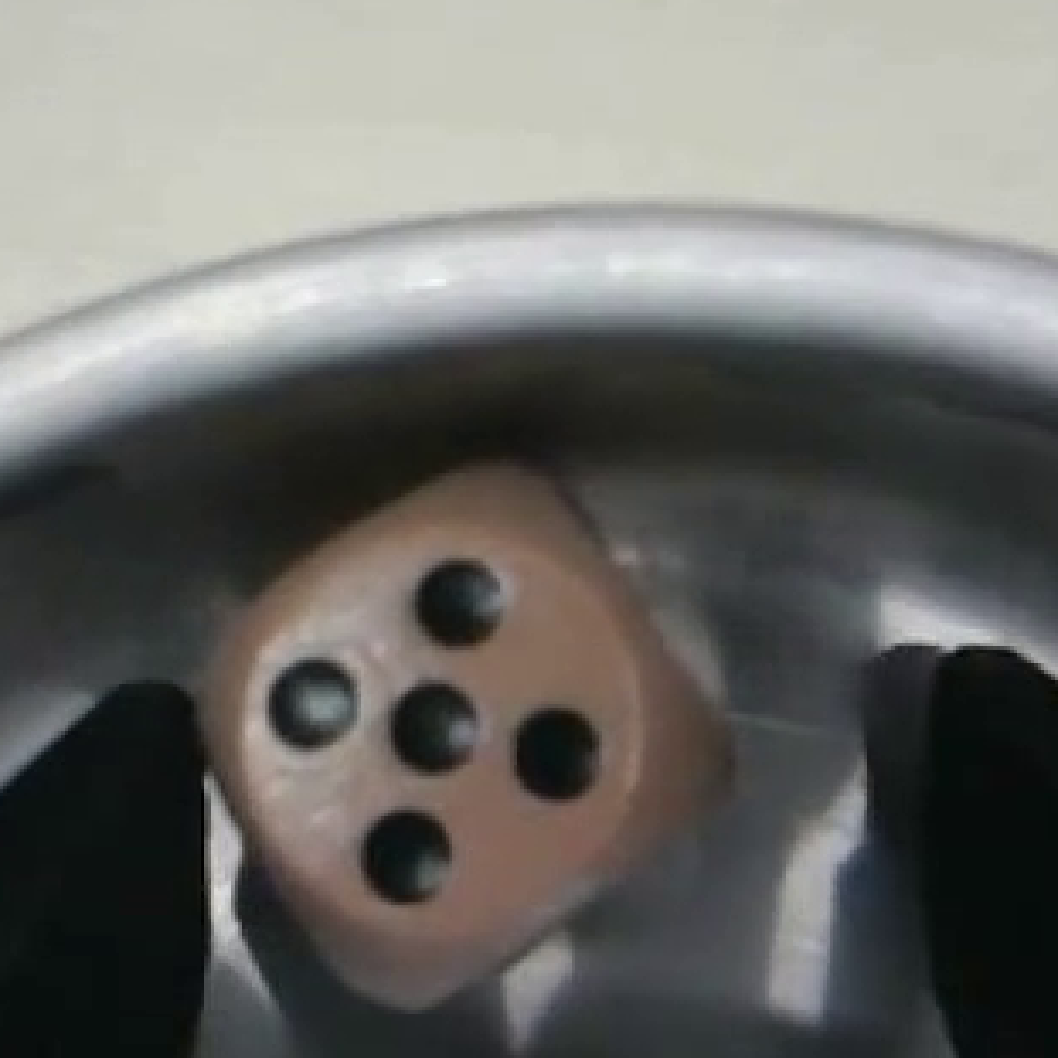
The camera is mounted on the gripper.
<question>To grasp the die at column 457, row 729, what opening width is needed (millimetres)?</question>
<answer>29 mm</answer>
